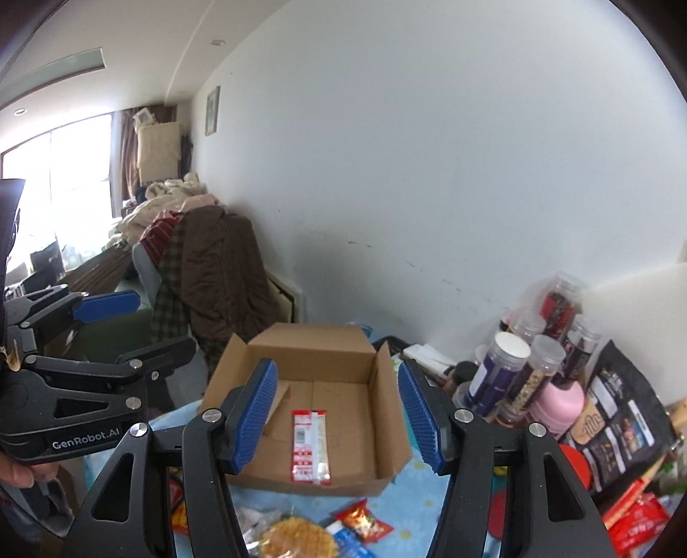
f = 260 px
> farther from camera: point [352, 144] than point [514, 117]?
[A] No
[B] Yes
B
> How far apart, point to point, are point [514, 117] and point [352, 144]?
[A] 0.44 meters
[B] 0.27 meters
A
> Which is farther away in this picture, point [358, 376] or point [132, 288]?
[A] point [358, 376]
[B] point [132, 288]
B
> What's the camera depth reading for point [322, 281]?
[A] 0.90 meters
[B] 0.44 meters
A
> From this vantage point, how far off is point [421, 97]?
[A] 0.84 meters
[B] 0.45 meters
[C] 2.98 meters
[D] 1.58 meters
B
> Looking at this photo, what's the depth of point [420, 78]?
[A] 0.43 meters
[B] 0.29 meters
A
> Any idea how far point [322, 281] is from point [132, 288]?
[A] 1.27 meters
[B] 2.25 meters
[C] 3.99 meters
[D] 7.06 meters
A
